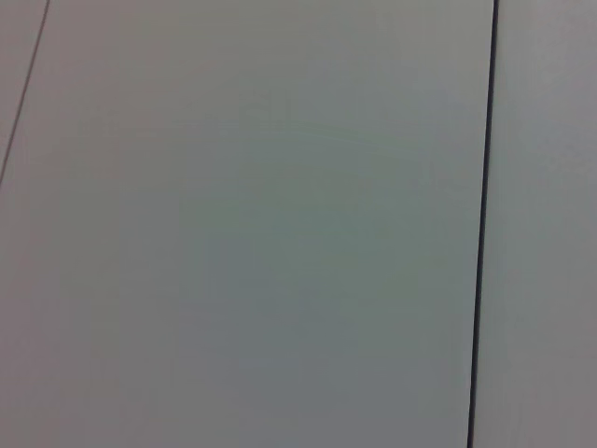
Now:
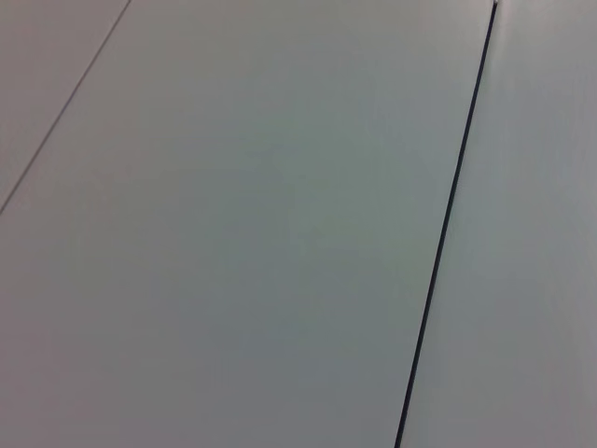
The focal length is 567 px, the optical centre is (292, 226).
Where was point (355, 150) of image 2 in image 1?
[373, 14]
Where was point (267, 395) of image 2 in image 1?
[329, 300]
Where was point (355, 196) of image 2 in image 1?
[383, 67]
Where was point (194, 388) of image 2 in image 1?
[253, 307]
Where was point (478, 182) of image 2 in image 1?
[521, 22]
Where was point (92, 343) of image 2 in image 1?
[138, 280]
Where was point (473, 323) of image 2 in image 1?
[538, 183]
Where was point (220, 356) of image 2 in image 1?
[272, 269]
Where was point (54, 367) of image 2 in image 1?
[106, 311]
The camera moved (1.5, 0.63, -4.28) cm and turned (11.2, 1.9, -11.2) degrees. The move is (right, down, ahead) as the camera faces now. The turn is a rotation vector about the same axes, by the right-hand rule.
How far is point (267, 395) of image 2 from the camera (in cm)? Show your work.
Match in image 1: (329, 300)
Lens distortion: small
Without the rotation = (329, 300) rotated by (-11.2, -1.9, 11.2) degrees = (285, 421)
Disparity in y = 421 − 395 = 26 px
Pixels from centre = 421 − 226 = 195 px
Depth = (focal length × move down − pixels from centre × move ahead) / disparity = (567 × 0.63 − 195 × (-4.28)) / 26 = (357.21 − (-834.6)) / 26 = 1191.81 / 26 = 45.8 cm
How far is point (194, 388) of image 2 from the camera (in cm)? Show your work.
Match in image 1: (253, 307)
Lens distortion: small
Without the rotation = (253, 307) rotated by (-11.2, -1.9, 11.2) degrees = (205, 413)
Disparity in y = 413 − 388 = 25 px
Pixels from centre = 413 − 226 = 187 px
Depth = (focal length × move down − pixels from centre × move ahead) / disparity = (567 × 0.63 − 187 × (-4.28)) / 25 = (357.21 − (-800.36)) / 25 = 1157.57 / 25 = 46.3 cm
